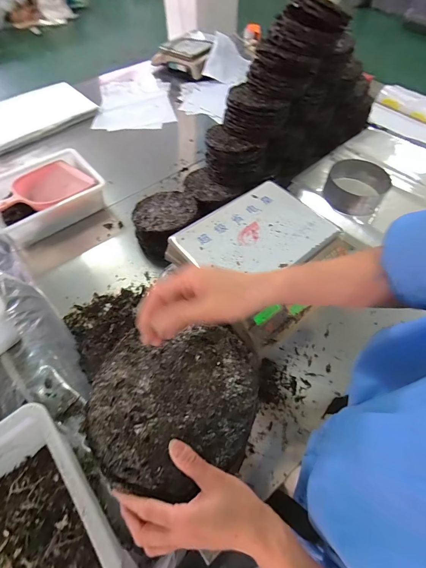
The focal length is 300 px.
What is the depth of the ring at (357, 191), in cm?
93.8
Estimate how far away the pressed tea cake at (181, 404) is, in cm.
34.7
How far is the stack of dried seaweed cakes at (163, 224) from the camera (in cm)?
88.1
